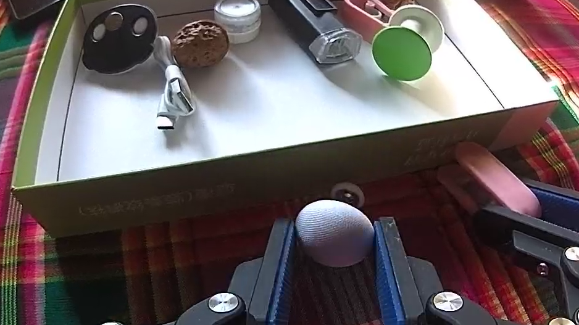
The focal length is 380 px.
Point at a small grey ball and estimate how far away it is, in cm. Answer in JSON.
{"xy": [333, 230], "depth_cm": 11.1}
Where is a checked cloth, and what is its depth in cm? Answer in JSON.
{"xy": [24, 293], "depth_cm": 10.3}
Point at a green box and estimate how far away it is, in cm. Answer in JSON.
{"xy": [223, 191], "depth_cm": 13.1}
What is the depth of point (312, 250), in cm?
11.3
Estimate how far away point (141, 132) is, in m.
0.161
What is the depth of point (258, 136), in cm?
17.0
